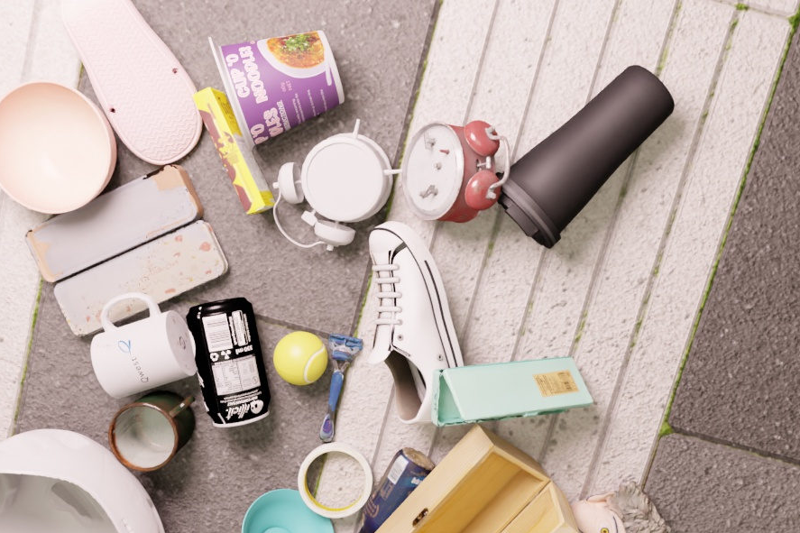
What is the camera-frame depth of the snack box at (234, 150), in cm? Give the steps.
Edge pixels: (205, 88), (263, 211)
Actual size parallel to the image plane ≈ 16.1 cm
Apparent size = √((263 − 205)² + (211 − 88)²) = 136 px
Focal length ≈ 830 px
Depth = focal length × actual size / apparent size = 830 × 16.1 / 136 = 98.3 cm
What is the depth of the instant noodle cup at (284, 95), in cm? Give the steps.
Edge pixels: (212, 39), (251, 145)
Actual size parallel to the image plane ≈ 12.7 cm
Apparent size = √((251 − 212)² + (145 − 39)²) = 113 px
Depth = focal length × actual size / apparent size = 830 × 12.7 / 113 = 93.3 cm
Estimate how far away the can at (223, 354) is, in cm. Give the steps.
Edge pixels: (217, 301), (242, 425)
Actual size parallel to the image plane ≈ 15.4 cm
Apparent size = √((242 − 217)² + (425 − 301)²) = 126 px
Depth = focal length × actual size / apparent size = 830 × 15.4 / 126 = 101.4 cm
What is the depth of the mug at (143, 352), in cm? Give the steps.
Edge pixels: (90, 345), (194, 345)
Actual size parallel to the image plane ≈ 12.6 cm
Apparent size = 194 − 90 = 104 px
Depth = focal length × actual size / apparent size = 830 × 12.6 / 104 = 100.6 cm
